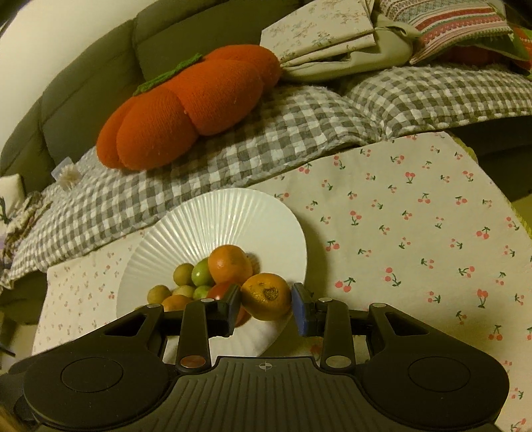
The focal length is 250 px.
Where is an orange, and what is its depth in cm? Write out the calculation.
Location: (228, 261)
Edges: (207, 264), (251, 264)
Size in pixels = 251 − 207 = 44 px
Physical size ≈ 4.1 cm
Distance = focal length × physical size / size in pixels = 250 × 4.1 / 44 = 23.3 cm
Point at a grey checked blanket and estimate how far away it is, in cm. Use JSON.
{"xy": [296, 125], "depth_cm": 33.7}
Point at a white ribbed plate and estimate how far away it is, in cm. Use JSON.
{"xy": [250, 219], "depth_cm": 26.6}
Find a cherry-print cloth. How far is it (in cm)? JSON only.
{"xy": [405, 224], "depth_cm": 22.6}
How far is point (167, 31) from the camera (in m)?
0.586
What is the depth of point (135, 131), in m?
0.299
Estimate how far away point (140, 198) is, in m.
0.361
